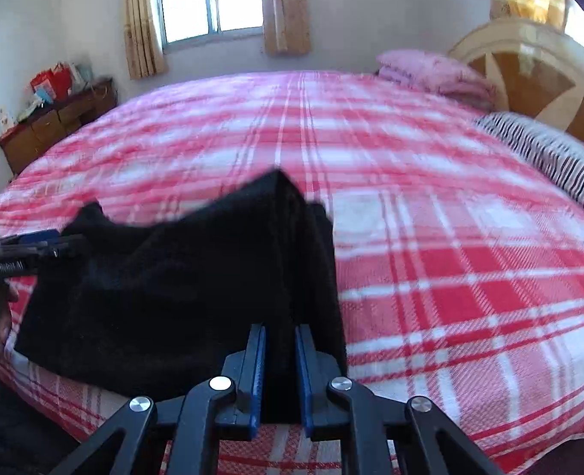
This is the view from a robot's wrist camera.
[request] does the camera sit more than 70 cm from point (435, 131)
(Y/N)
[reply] N
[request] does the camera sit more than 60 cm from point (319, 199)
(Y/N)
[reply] N
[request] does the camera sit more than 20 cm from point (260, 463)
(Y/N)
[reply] N
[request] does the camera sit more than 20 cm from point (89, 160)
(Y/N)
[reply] Y
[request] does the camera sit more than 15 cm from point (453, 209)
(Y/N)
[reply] Y
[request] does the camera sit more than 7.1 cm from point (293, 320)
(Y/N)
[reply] Y
